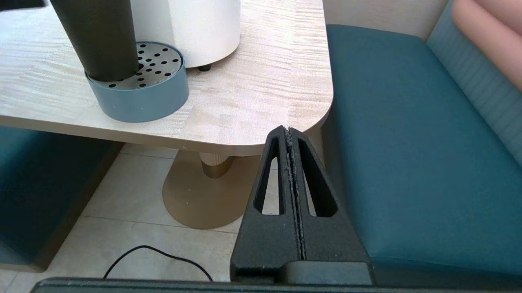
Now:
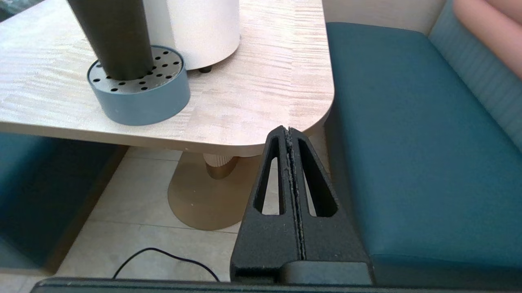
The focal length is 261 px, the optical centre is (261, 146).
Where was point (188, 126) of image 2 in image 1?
[186, 125]
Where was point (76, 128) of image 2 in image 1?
[71, 124]
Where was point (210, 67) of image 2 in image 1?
[209, 66]
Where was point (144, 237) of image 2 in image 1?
[137, 234]
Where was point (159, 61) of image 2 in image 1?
[158, 58]
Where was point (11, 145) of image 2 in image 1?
[4, 138]
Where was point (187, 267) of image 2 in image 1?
[180, 266]
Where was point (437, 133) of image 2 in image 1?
[433, 138]
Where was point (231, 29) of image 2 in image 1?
[231, 27]
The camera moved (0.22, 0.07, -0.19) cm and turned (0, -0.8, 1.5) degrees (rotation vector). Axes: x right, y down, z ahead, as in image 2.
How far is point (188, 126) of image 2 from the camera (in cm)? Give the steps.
Same point in image 1: (186, 125)
Lens distortion: small
Corrected for the turn = (186, 125) rotated by (0, 0.8, -1.5) degrees = (189, 127)
Shift in x = 189 − 188 = 1 px, too small to triangulate
Depth ≈ 34.1 cm
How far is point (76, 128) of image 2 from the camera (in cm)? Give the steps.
Same point in image 1: (71, 124)
Lens distortion: small
Corrected for the turn = (71, 124) rotated by (0, 0.8, -1.5) degrees = (76, 129)
Shift in y = 129 − 128 = 1 px, too small to triangulate
Depth ≈ 33.1 cm
